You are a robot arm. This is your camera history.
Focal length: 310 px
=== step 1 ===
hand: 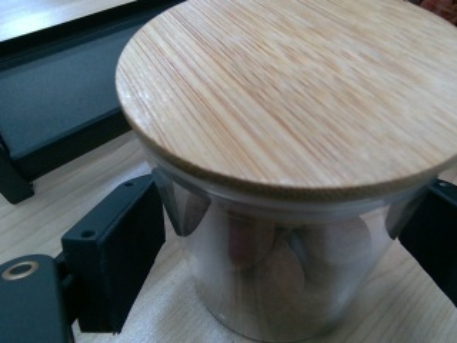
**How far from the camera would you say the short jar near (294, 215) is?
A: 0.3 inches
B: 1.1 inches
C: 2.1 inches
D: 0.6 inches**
C

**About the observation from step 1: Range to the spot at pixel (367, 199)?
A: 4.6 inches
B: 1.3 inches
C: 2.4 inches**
C

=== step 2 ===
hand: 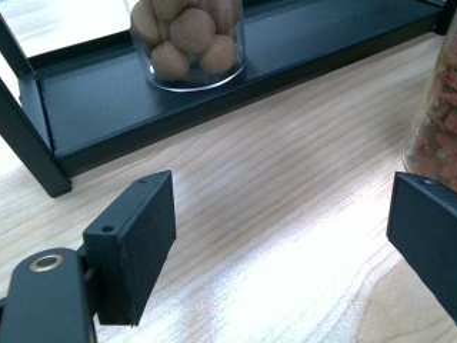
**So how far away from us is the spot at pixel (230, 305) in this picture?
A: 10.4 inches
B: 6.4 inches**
B

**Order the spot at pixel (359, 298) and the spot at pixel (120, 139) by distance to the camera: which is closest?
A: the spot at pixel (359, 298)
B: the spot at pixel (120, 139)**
A

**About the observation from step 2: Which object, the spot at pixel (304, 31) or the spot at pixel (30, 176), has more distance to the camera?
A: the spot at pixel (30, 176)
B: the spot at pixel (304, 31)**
B

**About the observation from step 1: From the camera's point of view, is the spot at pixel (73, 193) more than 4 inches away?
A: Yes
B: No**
A

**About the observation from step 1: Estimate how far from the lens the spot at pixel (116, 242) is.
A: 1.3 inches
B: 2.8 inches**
B

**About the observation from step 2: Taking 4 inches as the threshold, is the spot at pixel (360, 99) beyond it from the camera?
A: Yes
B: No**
A

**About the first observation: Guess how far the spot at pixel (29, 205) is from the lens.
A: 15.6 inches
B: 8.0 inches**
B

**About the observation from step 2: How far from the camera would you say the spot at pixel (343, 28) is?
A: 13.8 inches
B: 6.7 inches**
A

